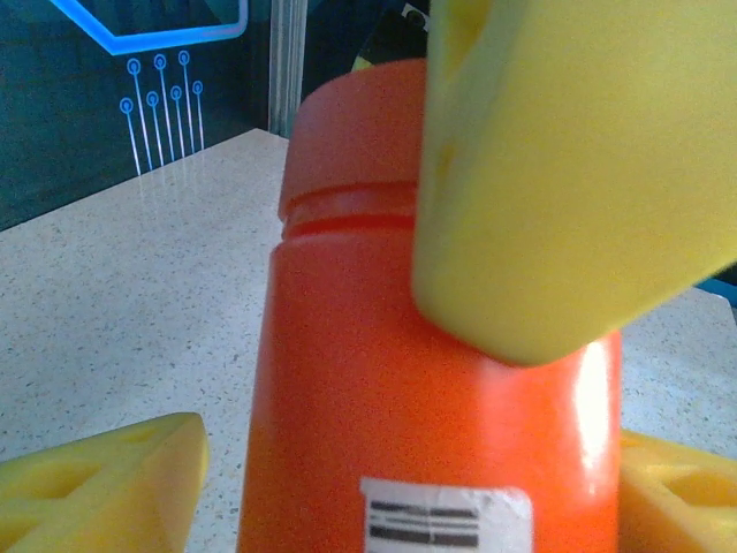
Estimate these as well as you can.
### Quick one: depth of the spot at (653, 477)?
61 mm

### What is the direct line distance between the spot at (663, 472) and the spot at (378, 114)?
63 mm

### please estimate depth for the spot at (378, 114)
53 mm

